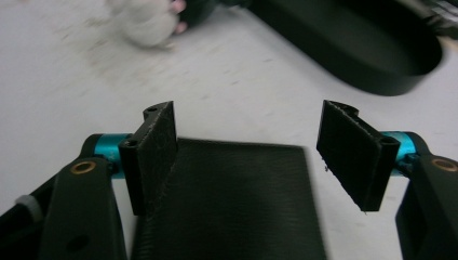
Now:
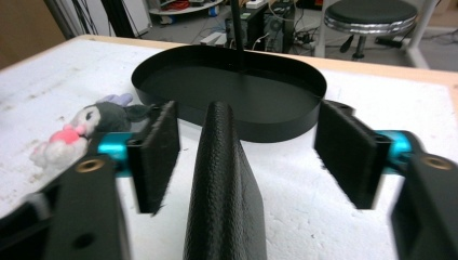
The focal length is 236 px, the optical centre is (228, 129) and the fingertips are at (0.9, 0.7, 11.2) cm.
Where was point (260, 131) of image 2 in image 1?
[358, 74]
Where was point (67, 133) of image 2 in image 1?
out of view
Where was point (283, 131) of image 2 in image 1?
[381, 84]
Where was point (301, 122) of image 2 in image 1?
[394, 84]
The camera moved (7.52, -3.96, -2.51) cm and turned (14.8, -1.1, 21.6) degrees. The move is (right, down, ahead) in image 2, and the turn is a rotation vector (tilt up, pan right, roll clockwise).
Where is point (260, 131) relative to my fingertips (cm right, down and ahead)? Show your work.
Match in image 1: (358, 74)
Lens distortion: small
Corrected for the turn = (358, 74) rotated by (-14.8, 1.1, -21.6) degrees = (340, 92)
Disparity in x = 340 - 260 = 80 px
Pixels from centre = 340 - 228 = 112 px
Depth = (focal length · move right - pixels from centre · move ahead) / disparity = (236 · 7.52 - 112 · (-2.51)) / 80 = (1774.72 - (-281.12)) / 80 = 2055.84 / 80 = 25.7 cm
Right of the camera = (x - centre x) · depth / focal length = (260 - 228) · 25.7 / 236 = 3.5 cm
Down from the camera = (y - centre y) · depth / focal length = (131 - 129) · 25.7 / 236 = 0.2 cm
Offset = (right, down, depth) - fingertips = (3.5, 0.2, 25.7) - (0.9, 0.7, 11.2) = (2.6, -0.5, 14.5) cm
Between the fingers? no
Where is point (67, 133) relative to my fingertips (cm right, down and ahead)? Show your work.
Match in image 1: out of view, so can't triangulate
Estimated depth ≈ 23.8 cm
Right of the camera ≈ -16.4 cm
Down from the camera ≈ 0.4 cm
Offset = (right, down, depth) - fingertips = (-16.4, 0.4, 23.8) - (0.9, 0.7, 11.2) = (-17.3, -0.3, 12.6) cm
Between the fingers? no
